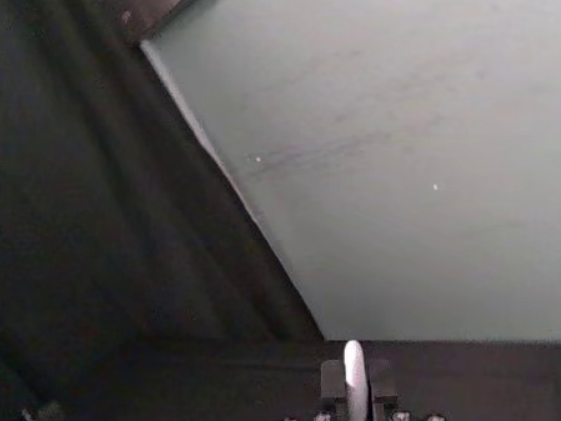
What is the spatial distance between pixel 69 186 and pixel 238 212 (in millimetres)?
311

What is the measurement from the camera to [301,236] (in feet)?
3.243

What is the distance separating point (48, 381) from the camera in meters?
0.912

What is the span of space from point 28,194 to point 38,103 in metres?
0.162

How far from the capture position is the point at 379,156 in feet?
2.557

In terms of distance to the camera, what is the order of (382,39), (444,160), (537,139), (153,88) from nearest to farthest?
(537,139), (382,39), (444,160), (153,88)

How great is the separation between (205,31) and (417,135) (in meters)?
0.414

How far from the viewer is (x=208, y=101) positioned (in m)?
0.946

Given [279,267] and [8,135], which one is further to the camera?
[279,267]

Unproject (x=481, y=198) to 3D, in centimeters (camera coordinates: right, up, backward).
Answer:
(30.0, 1.8, -71.0)

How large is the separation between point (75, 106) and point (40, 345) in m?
0.430

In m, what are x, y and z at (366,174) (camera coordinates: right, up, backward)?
(0.144, 0.061, -0.811)

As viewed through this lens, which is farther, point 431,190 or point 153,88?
point 153,88

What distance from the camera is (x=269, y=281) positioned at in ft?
3.399

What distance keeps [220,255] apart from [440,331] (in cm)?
45.8

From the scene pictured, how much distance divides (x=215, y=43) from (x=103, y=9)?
23.3 centimetres

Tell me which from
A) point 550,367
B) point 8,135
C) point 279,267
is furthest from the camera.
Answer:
point 279,267

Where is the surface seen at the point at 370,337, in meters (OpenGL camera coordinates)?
(0.189, -0.266, -1.027)

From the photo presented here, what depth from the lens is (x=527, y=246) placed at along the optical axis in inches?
27.76

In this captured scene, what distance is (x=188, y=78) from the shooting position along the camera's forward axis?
94.5 centimetres

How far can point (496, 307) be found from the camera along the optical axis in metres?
0.798

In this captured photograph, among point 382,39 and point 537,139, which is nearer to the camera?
point 537,139

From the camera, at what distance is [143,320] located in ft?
3.288
